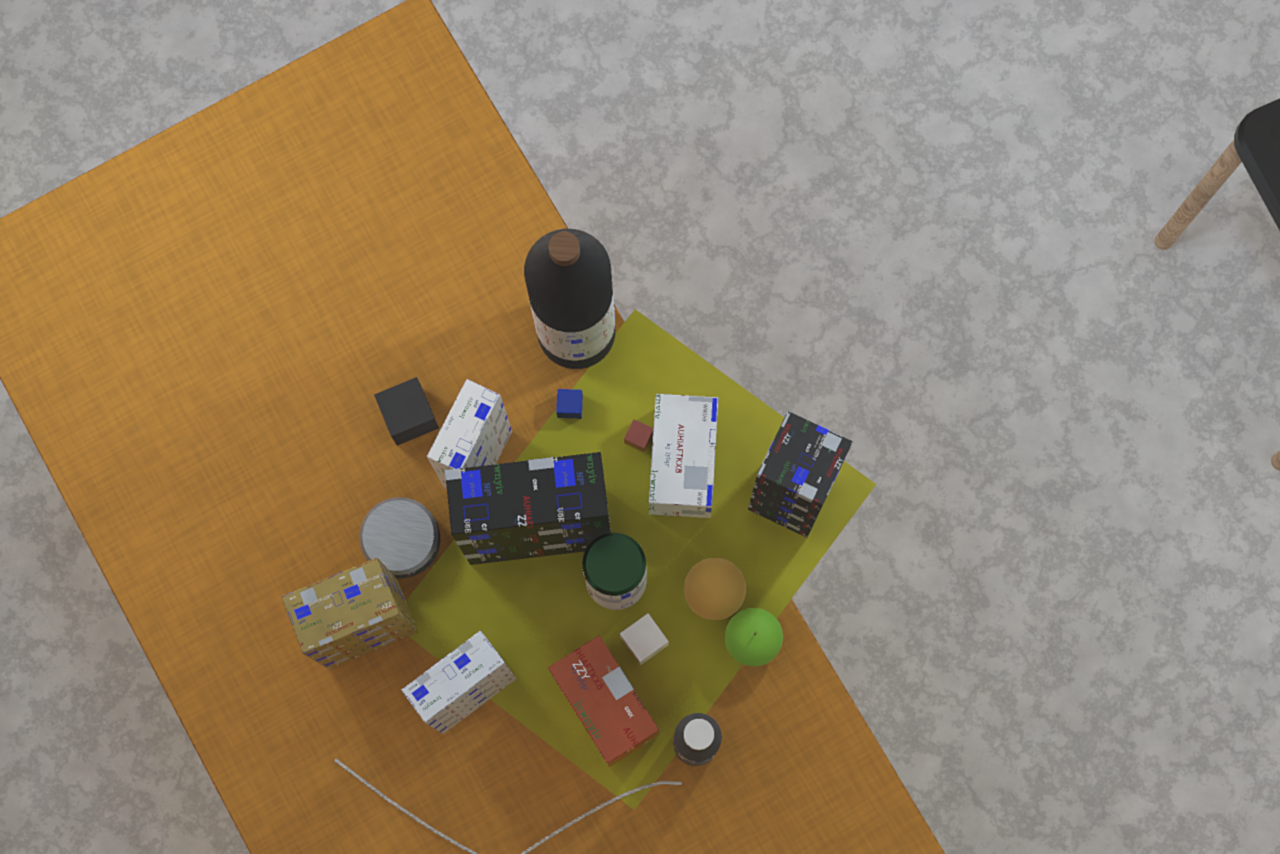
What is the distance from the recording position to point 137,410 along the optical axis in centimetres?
218.6

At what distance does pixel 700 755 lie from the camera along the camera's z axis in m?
1.979

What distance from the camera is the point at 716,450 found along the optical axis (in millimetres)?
2171

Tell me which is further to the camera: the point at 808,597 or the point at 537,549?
the point at 808,597

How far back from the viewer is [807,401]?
2.980m

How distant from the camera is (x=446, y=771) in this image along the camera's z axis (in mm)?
2097

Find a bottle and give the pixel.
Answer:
[571, 297]

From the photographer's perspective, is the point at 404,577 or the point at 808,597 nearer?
the point at 404,577

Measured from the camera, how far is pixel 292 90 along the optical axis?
2266mm

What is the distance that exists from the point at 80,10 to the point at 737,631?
5.556ft

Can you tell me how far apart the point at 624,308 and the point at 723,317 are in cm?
15.2

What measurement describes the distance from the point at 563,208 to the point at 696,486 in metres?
1.056

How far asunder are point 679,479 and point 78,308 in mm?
711

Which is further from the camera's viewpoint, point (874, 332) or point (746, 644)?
point (874, 332)

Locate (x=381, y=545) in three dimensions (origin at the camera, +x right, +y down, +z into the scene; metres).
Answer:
(-0.278, 0.128, 2.115)

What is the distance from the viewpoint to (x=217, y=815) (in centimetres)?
285.3

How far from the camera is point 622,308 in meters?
3.014

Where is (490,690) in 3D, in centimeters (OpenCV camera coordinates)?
(-15.7, 27.6, 205.6)
